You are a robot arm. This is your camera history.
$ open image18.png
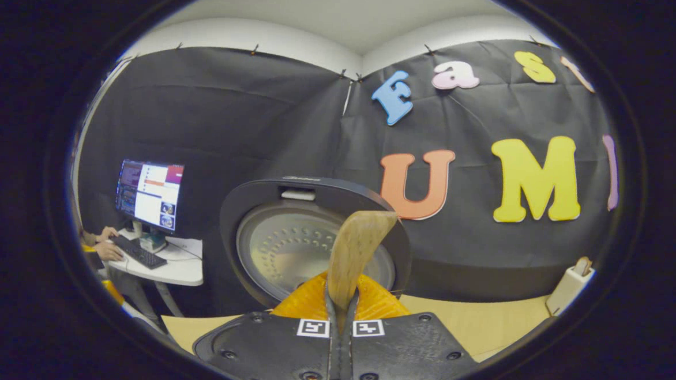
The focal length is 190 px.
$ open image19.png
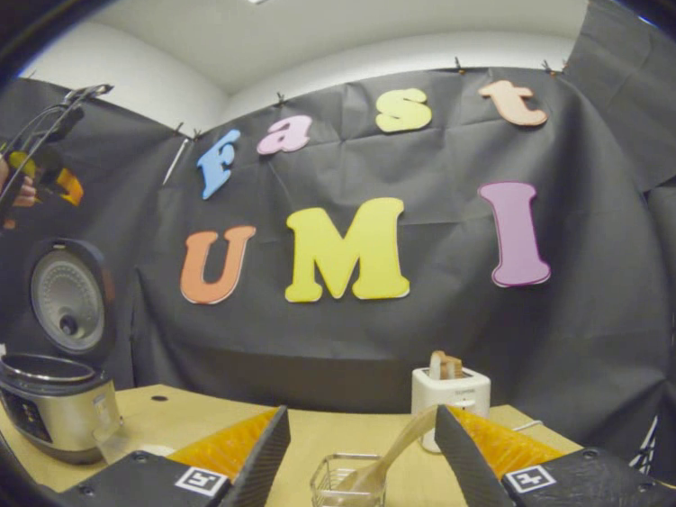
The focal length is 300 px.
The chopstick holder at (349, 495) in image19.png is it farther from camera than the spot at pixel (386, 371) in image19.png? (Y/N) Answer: N
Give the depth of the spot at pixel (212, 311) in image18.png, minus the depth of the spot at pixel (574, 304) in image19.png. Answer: 19.0 cm
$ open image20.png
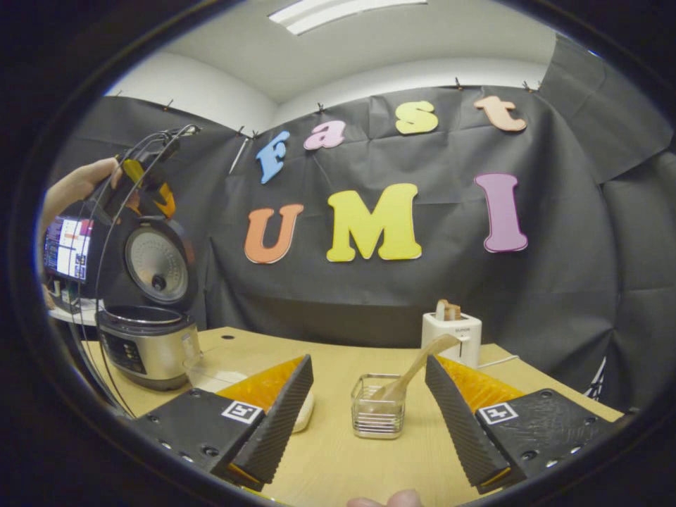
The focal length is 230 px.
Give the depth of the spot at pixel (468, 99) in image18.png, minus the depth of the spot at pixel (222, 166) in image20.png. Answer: -64.4 cm
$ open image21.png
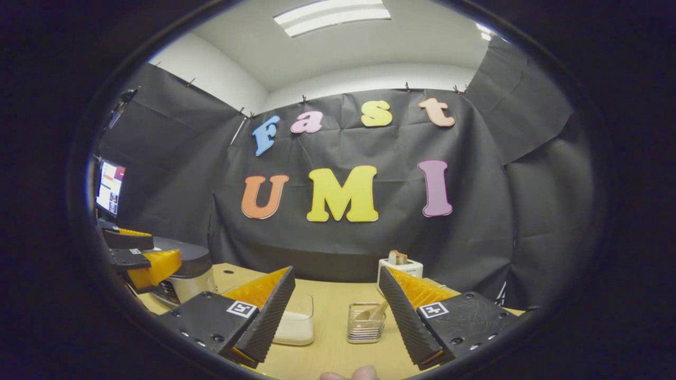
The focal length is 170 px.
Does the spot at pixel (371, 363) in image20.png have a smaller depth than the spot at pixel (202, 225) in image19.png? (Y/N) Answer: Y
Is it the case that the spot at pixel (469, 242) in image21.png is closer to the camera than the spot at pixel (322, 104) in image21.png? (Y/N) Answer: Y
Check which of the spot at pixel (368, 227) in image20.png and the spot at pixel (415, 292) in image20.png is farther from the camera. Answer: the spot at pixel (368, 227) in image20.png
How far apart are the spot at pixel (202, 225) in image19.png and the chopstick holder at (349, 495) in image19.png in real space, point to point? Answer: around 111.5 cm
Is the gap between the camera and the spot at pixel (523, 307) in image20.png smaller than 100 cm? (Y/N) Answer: Y
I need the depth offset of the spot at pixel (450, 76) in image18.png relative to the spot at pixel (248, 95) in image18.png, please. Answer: around -28.1 cm
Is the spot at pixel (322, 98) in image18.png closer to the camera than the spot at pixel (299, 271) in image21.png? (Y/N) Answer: N
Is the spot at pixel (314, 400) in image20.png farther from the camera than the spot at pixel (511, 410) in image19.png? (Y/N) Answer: N
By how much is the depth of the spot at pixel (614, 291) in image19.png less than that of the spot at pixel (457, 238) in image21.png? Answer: 15.9 cm
